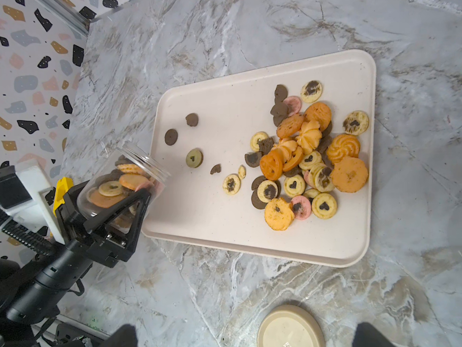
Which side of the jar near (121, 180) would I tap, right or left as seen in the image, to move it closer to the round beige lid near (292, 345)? left
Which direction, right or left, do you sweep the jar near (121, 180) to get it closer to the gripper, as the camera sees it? right
